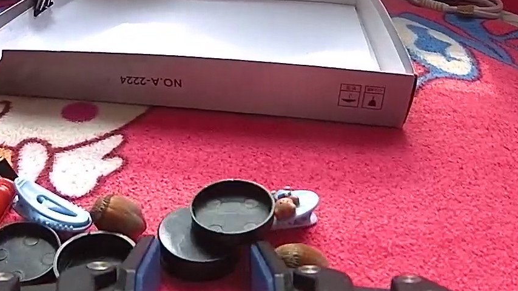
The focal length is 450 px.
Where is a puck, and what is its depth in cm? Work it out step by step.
Location: (189, 256)
Edge pixels: (160, 224), (220, 277)
Size in pixels = sqrt((220 - 160)^2 + (277 - 224)^2) = 80 px
Real size: about 2.9 cm
Distance from the camera = focal length * real size / size in pixels = 450 * 2.9 / 80 = 16.3 cm
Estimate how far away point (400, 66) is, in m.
0.264
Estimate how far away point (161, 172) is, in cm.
22.4
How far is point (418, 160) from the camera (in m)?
0.223
